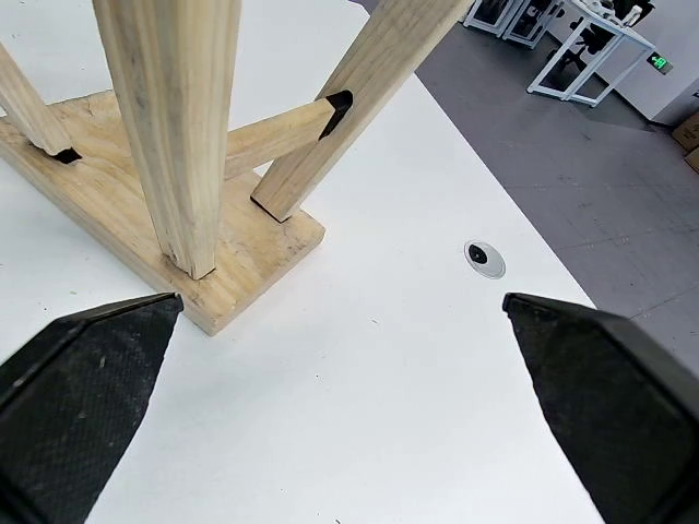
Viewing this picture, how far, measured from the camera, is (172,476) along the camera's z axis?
0.192 m

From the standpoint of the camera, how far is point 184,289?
22.0 centimetres

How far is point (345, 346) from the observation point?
28.1 cm

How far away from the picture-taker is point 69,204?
0.752 ft

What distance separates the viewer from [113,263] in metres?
0.237

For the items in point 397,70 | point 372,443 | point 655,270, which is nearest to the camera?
point 397,70

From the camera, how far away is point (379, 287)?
0.330 m

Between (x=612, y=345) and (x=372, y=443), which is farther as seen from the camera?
(x=372, y=443)

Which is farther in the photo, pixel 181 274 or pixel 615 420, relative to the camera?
pixel 181 274

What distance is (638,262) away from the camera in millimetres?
2089

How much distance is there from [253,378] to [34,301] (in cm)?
14.3

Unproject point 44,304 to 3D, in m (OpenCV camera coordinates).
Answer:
(-0.188, 0.013, 0.207)

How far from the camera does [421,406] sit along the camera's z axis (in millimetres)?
277

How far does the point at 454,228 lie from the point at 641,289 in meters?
2.192

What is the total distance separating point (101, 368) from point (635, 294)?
248.3 cm

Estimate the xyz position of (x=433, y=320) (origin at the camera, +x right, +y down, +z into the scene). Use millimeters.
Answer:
(88, 37, 331)

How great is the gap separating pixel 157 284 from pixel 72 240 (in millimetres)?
72

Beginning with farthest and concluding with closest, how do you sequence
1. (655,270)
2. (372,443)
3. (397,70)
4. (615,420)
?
(655,270)
(372,443)
(397,70)
(615,420)

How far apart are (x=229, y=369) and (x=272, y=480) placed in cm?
7.7

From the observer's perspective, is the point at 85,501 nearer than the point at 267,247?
Yes

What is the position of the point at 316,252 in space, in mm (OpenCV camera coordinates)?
(-28, -30, 324)

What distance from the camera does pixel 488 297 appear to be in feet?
1.236

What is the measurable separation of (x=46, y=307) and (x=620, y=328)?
278 mm
